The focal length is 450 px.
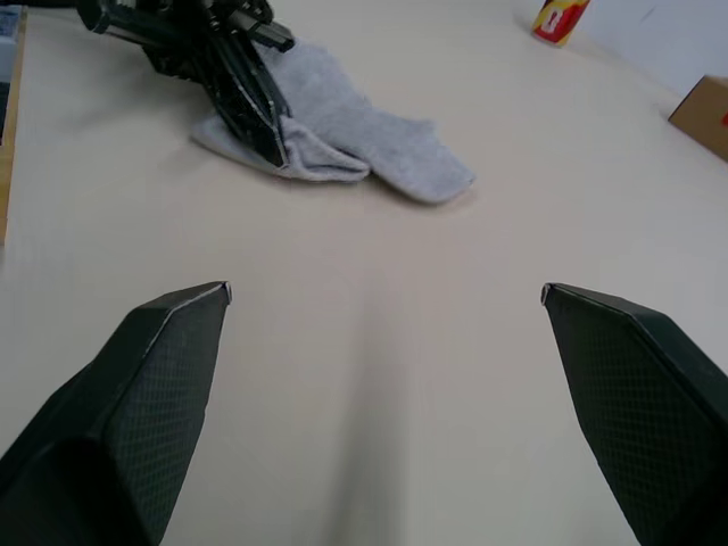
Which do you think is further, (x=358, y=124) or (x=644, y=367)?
(x=358, y=124)

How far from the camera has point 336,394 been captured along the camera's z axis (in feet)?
0.506

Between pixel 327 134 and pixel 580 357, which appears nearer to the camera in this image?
pixel 580 357

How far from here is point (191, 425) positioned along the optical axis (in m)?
0.078

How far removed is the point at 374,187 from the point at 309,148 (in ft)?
0.135

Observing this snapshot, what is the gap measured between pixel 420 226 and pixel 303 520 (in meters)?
0.153

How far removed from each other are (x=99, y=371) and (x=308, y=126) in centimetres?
22.8

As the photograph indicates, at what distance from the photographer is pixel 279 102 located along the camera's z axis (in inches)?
9.45

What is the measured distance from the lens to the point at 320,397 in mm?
151

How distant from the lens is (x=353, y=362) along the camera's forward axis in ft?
0.541

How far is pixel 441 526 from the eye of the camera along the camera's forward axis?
0.133 metres

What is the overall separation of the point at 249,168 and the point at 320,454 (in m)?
0.151

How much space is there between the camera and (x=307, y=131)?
0.793ft

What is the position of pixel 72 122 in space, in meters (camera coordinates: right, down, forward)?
(-0.148, -0.074, 0.223)

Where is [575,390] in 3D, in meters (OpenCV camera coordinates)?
(0.042, 0.024, 0.089)

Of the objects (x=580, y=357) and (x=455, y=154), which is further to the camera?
(x=455, y=154)

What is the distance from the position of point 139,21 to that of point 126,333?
209 mm

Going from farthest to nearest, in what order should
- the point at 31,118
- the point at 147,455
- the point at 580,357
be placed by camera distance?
the point at 31,118 → the point at 580,357 → the point at 147,455

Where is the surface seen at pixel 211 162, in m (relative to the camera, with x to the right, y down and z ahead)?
(-0.078, -0.055, 0.227)

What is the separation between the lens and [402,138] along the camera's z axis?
0.284 metres

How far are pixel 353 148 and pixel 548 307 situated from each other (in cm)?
18.2

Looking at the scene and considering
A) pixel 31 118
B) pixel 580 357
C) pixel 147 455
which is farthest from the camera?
pixel 31 118

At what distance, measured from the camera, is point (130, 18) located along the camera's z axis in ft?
0.686
